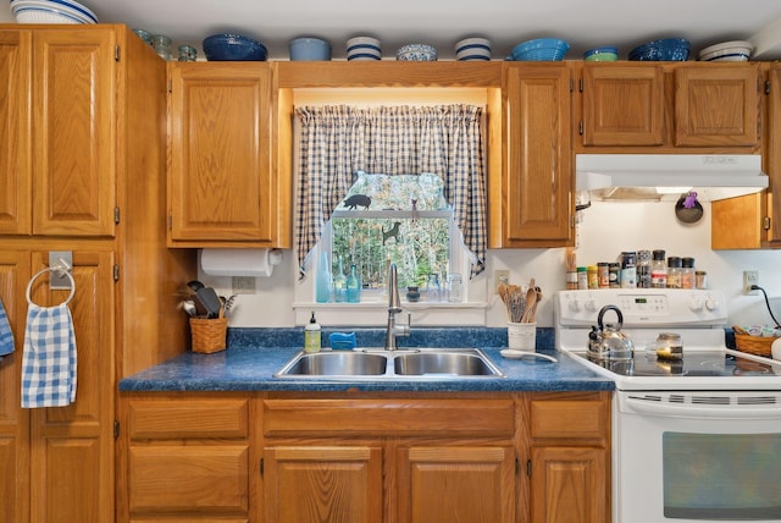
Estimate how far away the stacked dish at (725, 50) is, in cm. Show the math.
Edge pixels: (699, 51), (753, 51)
True span ≈ 23.2 cm
Span in pixels = 753 - 699 = 54 px
Focal length ≈ 450 px
Depth = focal length * true span / span in pixels = 450 * 23.2 / 54 = 193.3 cm
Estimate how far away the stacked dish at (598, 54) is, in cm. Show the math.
Edge pixels: (583, 54), (618, 54)
True span ≈ 15.2 cm
Span in pixels = 618 - 583 = 35 px
Depth = focal length * true span / span in pixels = 450 * 15.2 / 35 = 195.4 cm
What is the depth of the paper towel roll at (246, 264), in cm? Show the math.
Edge pixels: (200, 260), (282, 260)
True span ≈ 38.2 cm
Span in pixels = 282 - 200 = 82 px
Depth = focal length * true span / span in pixels = 450 * 38.2 / 82 = 209.6 cm
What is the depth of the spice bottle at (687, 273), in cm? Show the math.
Edge pixels: (688, 256), (688, 289)
True span ≈ 15.6 cm
Span in pixels = 289 - 256 = 33 px
Depth = focal length * true span / span in pixels = 450 * 15.6 / 33 = 212.7 cm
